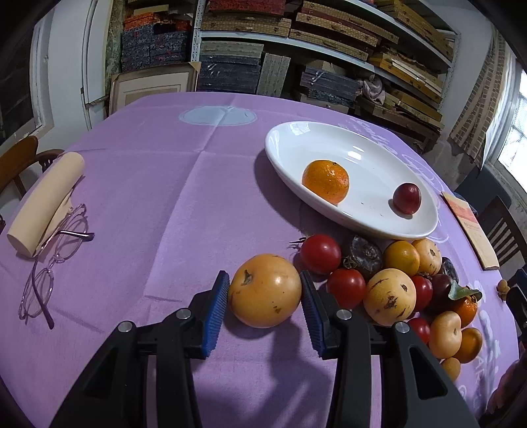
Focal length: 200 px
Prompt: Is a leftward move in the image the correct choice for getting from the red fruit @ column 407, row 195 to the large yellow-orange fruit @ column 266, row 287?
Response: yes

Prompt: Were the photo reflected across its vertical midline, where would the purple cloth @ column 183, row 201 end up, right or left?
Response: right

Prompt: If you flipped this picture across its vertical axis, on which side of the large yellow-orange fruit @ column 266, row 287 would the red fruit @ column 407, row 195 be: left or right?
Response: left

Prompt: With scissors working up from the picture's bottom, which of the large yellow-orange fruit @ column 266, row 287 or the red fruit @ column 407, row 195 do they reach first?
Response: the large yellow-orange fruit

